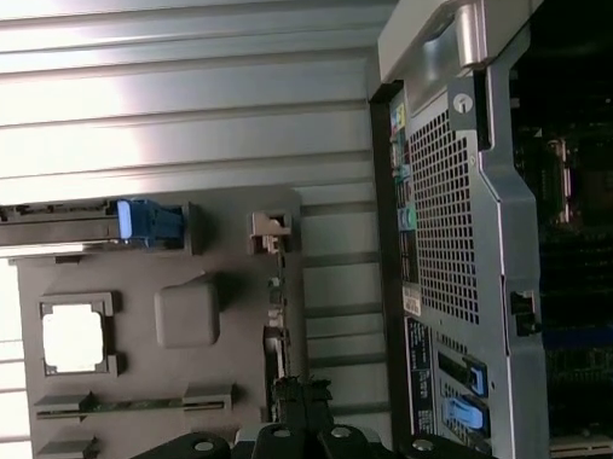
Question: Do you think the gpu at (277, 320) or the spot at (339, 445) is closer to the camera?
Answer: The spot at (339, 445).

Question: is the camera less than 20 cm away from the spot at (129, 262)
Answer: No.

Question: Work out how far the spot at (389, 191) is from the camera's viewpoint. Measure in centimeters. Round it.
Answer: 36 cm.

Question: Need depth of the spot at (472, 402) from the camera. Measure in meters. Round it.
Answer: 0.24 m.

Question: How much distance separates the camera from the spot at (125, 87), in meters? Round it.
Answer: 0.36 m.

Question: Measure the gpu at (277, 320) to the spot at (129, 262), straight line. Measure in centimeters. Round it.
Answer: 14 cm.

